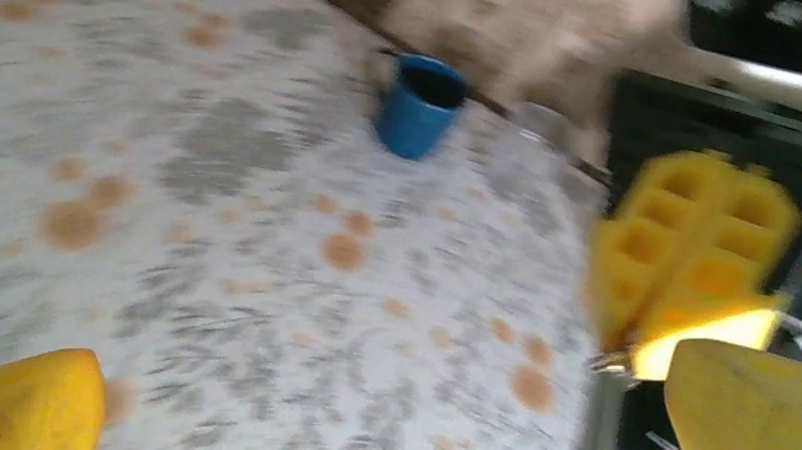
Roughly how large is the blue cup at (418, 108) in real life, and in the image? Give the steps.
Physical size ≈ 11.5 cm
Endpoints: (397, 155), (440, 61)
Size in pixels = sqrt((440 - 397)^2 + (155 - 61)^2) = 103 px
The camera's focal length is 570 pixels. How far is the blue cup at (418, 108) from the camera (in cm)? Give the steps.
Distance from the camera = focal length * physical size / size in pixels = 570 * 11.5 / 103 = 63.6 cm
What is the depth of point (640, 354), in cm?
14.3
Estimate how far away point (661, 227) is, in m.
0.16
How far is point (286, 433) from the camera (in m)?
0.39
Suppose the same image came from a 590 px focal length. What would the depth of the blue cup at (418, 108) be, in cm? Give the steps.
Distance from the camera = focal length * physical size / size in pixels = 590 * 11.5 / 103 = 65.9 cm
